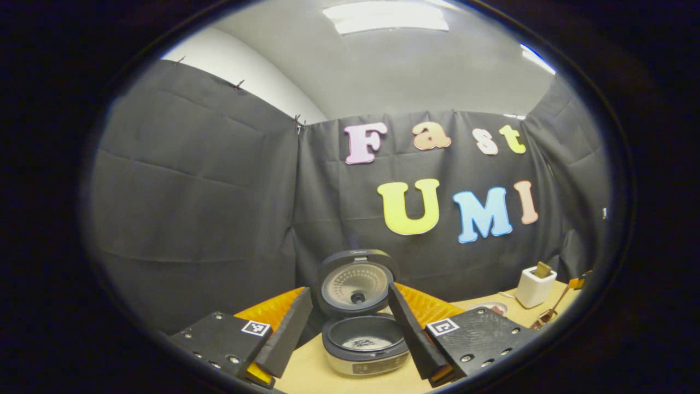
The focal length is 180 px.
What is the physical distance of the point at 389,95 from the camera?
2669 mm

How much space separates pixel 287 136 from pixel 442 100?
2.854 metres

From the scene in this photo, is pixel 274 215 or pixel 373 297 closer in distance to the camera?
pixel 373 297

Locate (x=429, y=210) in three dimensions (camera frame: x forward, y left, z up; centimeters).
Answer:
(87.8, -42.2, -7.4)

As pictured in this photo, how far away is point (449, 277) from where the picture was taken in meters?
0.759

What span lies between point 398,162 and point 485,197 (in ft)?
1.990

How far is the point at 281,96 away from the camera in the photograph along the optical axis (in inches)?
86.91

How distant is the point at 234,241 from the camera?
0.667 m

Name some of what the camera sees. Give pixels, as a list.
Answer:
- dark inner pot [365,339]

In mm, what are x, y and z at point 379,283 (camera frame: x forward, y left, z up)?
(454, -83, -280)

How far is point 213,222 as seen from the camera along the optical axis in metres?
0.590

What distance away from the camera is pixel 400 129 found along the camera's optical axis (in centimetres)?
111.4

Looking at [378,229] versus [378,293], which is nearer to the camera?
[378,293]

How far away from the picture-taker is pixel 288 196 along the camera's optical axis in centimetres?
106.5

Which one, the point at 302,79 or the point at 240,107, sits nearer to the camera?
the point at 240,107

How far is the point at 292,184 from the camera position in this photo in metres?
1.123

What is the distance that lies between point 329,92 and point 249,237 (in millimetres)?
3403

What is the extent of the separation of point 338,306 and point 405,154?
990mm
